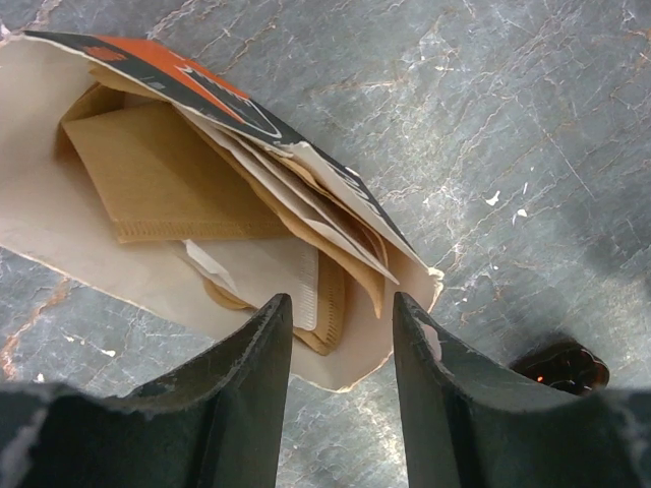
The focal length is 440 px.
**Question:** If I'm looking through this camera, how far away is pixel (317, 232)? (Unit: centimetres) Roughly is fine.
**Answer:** 15

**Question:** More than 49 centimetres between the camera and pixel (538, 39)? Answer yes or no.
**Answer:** No.

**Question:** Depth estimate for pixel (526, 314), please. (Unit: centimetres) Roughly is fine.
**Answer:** 33

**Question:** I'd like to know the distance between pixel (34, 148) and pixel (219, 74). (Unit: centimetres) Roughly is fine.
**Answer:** 11

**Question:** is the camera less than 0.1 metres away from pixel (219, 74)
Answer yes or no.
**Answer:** No.

